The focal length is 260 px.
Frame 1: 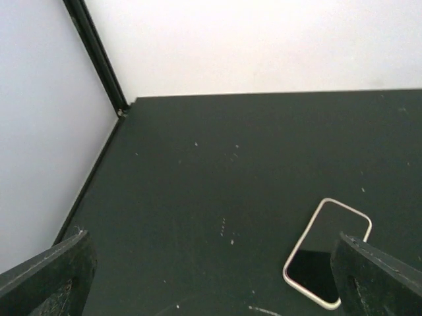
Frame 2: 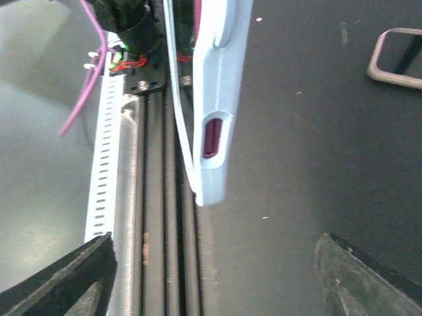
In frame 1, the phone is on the right.
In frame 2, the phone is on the right.
